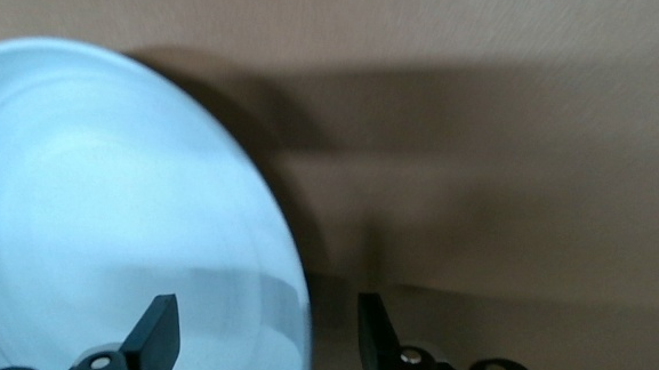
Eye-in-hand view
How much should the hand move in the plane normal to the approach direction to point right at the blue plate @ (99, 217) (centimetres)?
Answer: 8cm to the left, 3cm up
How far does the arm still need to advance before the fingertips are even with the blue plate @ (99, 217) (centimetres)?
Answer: 4cm
